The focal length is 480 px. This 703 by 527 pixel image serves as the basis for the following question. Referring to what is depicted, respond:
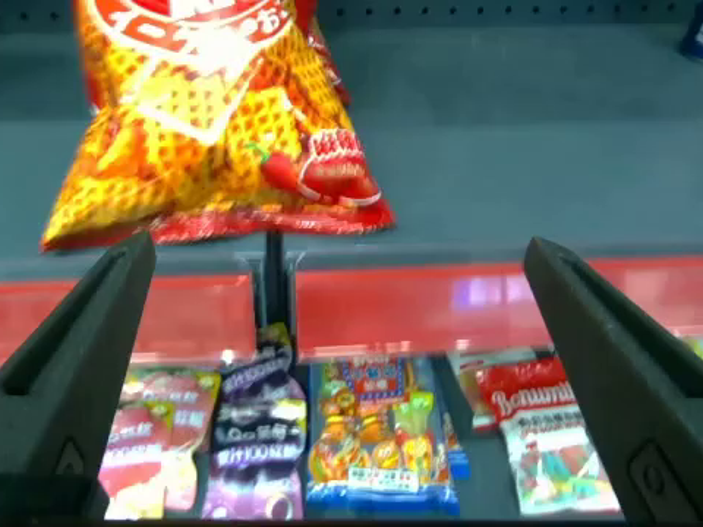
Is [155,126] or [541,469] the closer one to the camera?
[155,126]

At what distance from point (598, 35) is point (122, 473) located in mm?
610

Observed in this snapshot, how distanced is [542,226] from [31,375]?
214 millimetres

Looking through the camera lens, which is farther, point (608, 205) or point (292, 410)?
point (292, 410)

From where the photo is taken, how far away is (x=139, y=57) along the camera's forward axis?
0.581 feet

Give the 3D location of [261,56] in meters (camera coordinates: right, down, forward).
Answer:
(-0.035, -0.080, 0.188)

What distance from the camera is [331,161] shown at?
20.5 cm

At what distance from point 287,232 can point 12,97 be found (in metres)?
0.24

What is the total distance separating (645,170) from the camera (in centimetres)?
27.8

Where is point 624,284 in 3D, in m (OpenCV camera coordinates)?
(0.118, 0.010, 0.222)

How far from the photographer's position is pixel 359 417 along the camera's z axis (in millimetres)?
547

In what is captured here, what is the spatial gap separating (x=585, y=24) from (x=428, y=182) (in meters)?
0.30

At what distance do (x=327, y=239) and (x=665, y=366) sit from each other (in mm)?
142

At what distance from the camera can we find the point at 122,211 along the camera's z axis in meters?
0.19

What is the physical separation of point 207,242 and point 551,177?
181 millimetres

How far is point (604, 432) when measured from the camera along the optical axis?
0.326ft

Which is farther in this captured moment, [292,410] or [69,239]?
[292,410]

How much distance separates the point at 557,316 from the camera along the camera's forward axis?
0.384 feet

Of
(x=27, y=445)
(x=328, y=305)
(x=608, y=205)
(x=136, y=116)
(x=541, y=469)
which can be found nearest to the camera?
(x=27, y=445)

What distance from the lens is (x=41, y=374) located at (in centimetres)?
7.8

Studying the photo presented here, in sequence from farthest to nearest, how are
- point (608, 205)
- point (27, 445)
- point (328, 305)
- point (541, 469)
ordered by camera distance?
1. point (541, 469)
2. point (608, 205)
3. point (328, 305)
4. point (27, 445)

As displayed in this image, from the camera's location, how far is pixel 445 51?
38.8 centimetres

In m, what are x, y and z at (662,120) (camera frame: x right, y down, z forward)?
(0.193, -0.089, 0.323)
